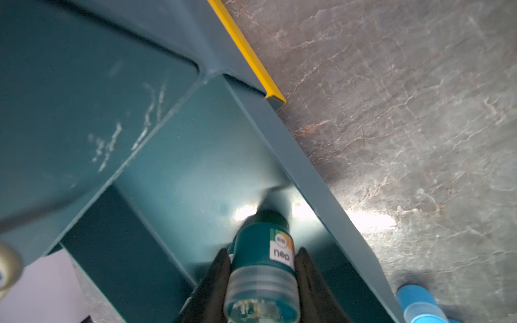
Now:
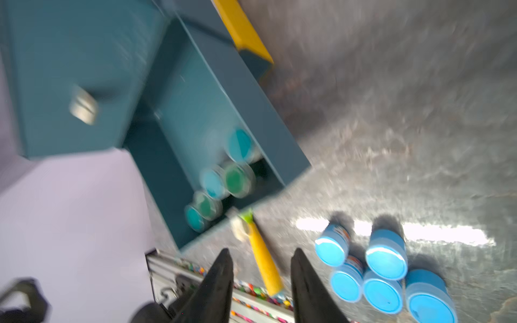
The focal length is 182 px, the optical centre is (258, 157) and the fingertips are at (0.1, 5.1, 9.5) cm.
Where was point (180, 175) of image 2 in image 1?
[157, 255]
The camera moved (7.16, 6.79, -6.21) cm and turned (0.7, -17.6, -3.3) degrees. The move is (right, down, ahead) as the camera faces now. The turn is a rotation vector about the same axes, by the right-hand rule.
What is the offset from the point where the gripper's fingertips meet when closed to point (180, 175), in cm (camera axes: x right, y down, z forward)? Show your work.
Match in image 1: (157, 255)
Lens distortion: small
With the camera's turn undone = (157, 255) rotated by (-0.7, 17.6, 3.3) degrees = (216, 243)
Shift in y = 243 - 175 = 68 px
Pixels from centre = 243 - 157 = 86 px
Depth = (focal length × move down - pixels from centre × move ahead) / shift = (182 × 6.79 - 86 × (-6.21)) / 68 = (1235.78 - (-534.06)) / 68 = 1769.84 / 68 = 26.0 cm
Right of the camera ≈ -11.3 cm
Down from the camera ≈ 2.3 cm
From the fingertips = (right, down, depth) - fingertips = (-11.3, 2.3, 26.0) - (0.1, 5.1, 9.5) = (-11.4, -2.8, 16.5) cm
Between the fingers? no
